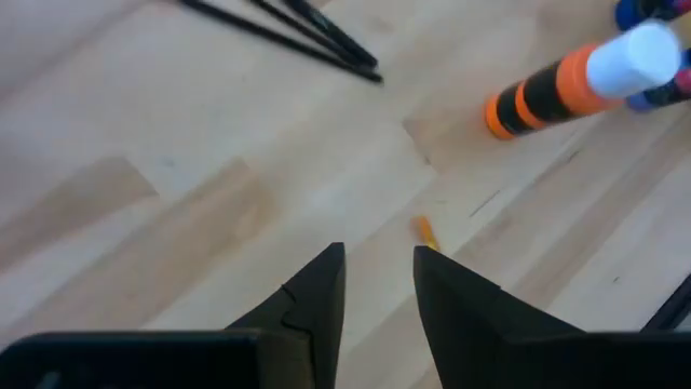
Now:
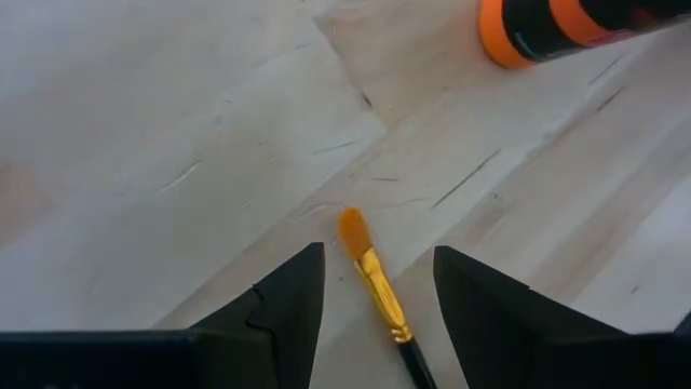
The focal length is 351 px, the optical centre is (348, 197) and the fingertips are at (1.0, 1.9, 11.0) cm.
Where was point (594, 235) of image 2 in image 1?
[576, 240]
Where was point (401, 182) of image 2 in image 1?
[448, 203]
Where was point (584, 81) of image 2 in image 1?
[554, 145]
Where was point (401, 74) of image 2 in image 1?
[445, 145]
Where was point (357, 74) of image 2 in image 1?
[422, 146]
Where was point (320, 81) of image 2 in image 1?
[402, 151]
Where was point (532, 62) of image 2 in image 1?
[515, 136]
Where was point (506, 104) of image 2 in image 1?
[506, 159]
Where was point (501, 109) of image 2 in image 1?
[503, 163]
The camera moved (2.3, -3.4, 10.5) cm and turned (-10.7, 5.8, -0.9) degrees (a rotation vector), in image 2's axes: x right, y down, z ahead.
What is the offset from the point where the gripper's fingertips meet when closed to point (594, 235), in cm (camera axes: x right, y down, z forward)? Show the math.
Match in image 1: (576, 240)
Lens distortion: small
With the camera's turn undone = (576, 240) rotated by (10.7, -5.8, 0.9) degrees = (527, 177)
Parallax in x = 527 - 594 = -67 px
Pixels from centre = 527 - 348 = 179 px
Depth = (focal length × move right - pixels from centre × move ahead) / parallax = (351 × 2.3 - 179 × 10.5) / (-67) = (807.3 - 1879.5) / (-67) = -1072.2 / (-67) = 16.0 cm
Right of the camera ≈ 11.4 cm
Down from the camera ≈ 1.7 cm
Offset = (right, down, depth) - fingertips = (11.4, 1.7, 16.0) - (1.0, 1.9, 11.0) = (10.4, -0.2, 5.0) cm
Is that point where the fingertips would close? no
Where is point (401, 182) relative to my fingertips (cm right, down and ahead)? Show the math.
Match in image 1: (448, 203)
Lens distortion: small
With the camera's turn undone = (448, 203) rotated by (10.7, -5.8, 0.9) degrees = (412, 139)
Parallax in y = 139 - 182 = -43 px
Pixels from centre = 139 - 197 = -58 px
Depth = (focal length × move down - pixels from centre × move ahead) / parallax = (351 × (-3.4) - (-58) × 10.5) / (-43) = (-1193.4 - (-609)) / (-43) = -584.4 / (-43) = 13.6 cm
Right of the camera = (x - centre x) × depth / focal length = (401 - 348) × 13.6 / 351 = 2.1 cm
Down from the camera = (y - centre y) × depth / focal length = (182 - 197) × 13.6 / 351 = -0.6 cm
Offset = (right, down, depth) - fingertips = (2.1, -0.6, 13.6) - (1.0, 1.9, 11.0) = (1.1, -2.5, 2.6) cm
Is that point where the fingertips would close? no
